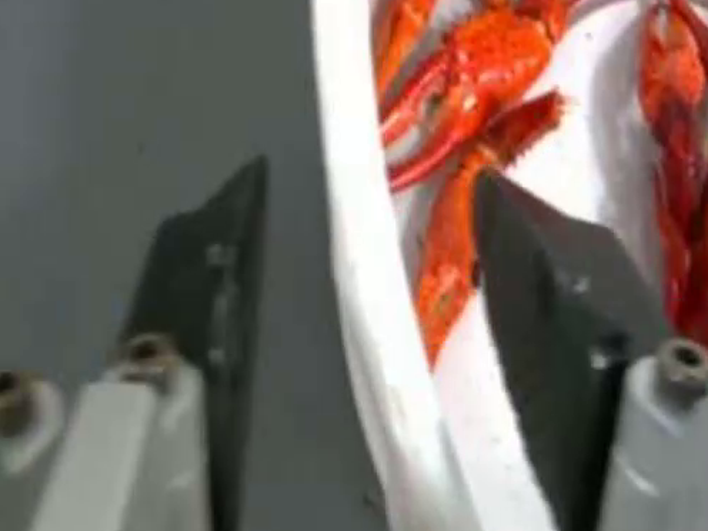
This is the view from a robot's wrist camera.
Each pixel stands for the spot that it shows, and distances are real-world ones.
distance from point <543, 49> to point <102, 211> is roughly 110 millimetres
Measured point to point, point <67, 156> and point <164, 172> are 23 millimetres apart.
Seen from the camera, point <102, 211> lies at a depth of 158 millimetres.
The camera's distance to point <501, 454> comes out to 168 millimetres.
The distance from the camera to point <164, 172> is 163 millimetres.
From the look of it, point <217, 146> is 167 millimetres from the camera.
